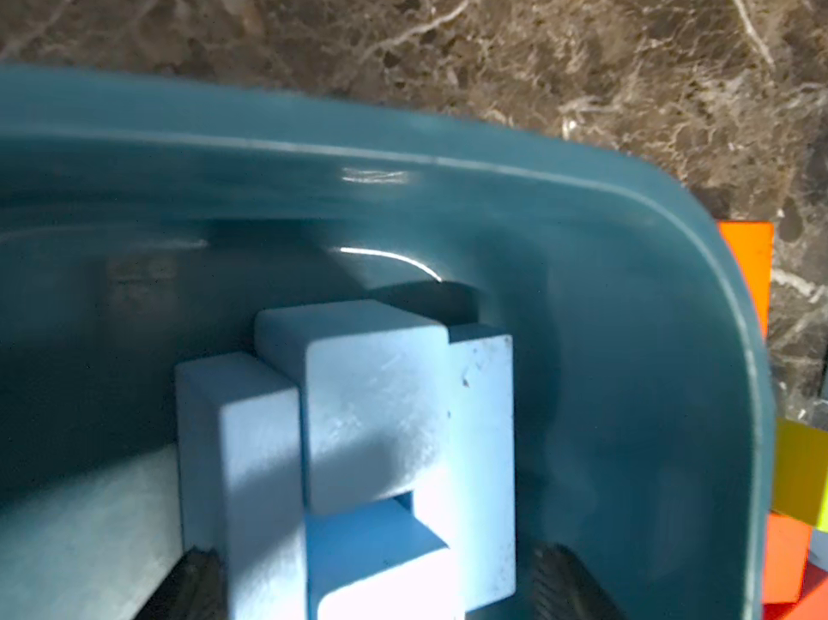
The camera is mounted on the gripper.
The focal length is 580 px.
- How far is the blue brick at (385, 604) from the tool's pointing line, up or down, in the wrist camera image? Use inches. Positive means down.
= +0.7
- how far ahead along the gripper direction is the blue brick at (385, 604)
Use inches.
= 0.2
